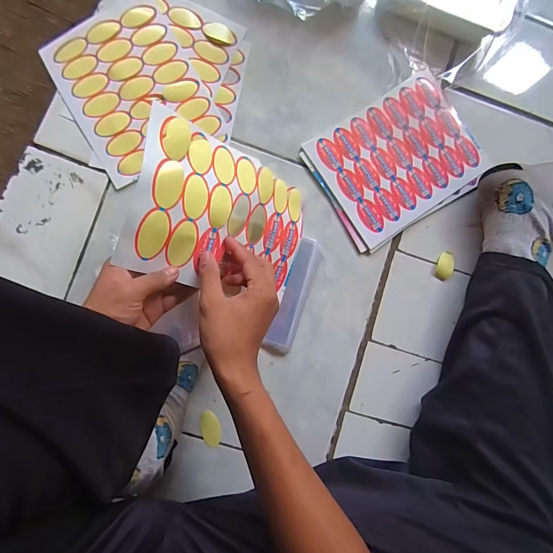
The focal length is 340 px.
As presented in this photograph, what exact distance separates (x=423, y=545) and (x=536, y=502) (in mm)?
126

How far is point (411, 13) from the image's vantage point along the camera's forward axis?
0.46 metres

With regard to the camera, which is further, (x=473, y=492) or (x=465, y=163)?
(x=465, y=163)

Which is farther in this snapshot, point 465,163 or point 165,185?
point 465,163

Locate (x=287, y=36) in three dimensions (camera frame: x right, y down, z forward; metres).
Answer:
(0.016, -0.357, 0.501)

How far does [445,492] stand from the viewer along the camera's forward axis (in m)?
0.39

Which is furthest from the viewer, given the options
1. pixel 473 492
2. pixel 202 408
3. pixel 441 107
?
pixel 441 107

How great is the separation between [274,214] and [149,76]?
268 millimetres

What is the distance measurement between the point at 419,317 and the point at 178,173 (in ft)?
1.26

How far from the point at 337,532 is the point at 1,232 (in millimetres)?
521

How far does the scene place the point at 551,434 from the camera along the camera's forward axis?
0.38 m

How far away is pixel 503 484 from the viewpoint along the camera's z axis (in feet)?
1.20

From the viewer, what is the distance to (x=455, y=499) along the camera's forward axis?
377mm

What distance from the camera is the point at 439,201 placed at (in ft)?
1.64

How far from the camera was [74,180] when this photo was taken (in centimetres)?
45.6

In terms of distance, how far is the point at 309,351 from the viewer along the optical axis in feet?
1.55

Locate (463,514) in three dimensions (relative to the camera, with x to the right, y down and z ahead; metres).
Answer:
(0.202, 0.256, 0.363)

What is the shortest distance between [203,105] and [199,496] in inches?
20.76

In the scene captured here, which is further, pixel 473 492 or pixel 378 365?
pixel 378 365

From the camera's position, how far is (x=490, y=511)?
0.36 m

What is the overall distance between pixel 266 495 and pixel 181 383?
6.16 inches

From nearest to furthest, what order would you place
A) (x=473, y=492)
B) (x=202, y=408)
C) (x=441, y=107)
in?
(x=473, y=492) < (x=202, y=408) < (x=441, y=107)

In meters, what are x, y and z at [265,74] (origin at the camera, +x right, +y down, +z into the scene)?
(-0.016, -0.294, 0.492)
